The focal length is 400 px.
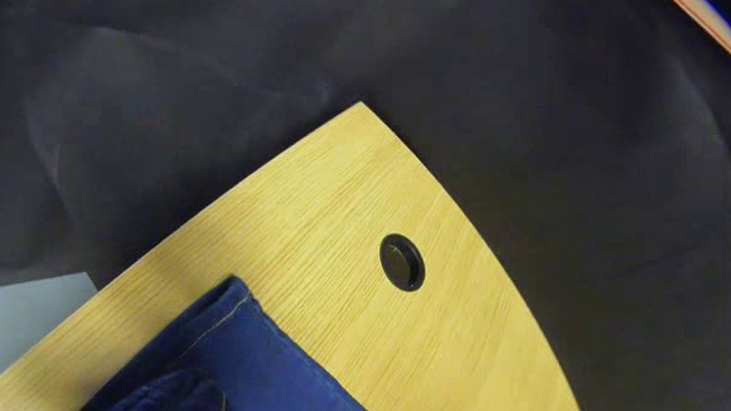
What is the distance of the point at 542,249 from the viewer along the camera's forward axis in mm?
419

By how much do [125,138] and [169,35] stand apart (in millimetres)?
180

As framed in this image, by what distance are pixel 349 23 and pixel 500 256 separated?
336 mm

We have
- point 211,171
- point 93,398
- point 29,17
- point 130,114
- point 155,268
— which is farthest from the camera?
point 211,171

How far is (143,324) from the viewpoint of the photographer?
18.2cm

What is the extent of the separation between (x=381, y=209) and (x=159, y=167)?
1.072 ft

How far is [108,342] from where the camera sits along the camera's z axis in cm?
16.2

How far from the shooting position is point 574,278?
415 millimetres

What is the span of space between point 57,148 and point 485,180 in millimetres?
560

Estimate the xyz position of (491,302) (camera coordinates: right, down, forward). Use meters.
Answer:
(0.163, 0.125, 0.455)

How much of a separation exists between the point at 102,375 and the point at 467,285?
0.380 metres

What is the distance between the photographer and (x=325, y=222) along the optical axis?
12.64 inches

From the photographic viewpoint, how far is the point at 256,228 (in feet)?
0.888

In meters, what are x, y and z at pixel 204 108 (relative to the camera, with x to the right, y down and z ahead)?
(-0.186, -0.143, 0.437)

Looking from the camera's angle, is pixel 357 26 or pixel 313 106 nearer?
pixel 357 26

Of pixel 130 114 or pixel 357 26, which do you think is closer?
pixel 357 26

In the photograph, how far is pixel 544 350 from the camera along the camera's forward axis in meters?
0.523

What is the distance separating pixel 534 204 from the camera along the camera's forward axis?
389 mm

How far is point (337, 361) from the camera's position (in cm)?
26.7

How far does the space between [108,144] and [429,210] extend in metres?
0.427

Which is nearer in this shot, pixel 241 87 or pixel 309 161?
pixel 309 161

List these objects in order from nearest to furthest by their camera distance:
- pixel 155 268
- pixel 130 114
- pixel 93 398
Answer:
1. pixel 93 398
2. pixel 155 268
3. pixel 130 114

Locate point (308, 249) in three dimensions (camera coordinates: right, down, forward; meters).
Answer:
(-0.044, 0.038, 0.297)
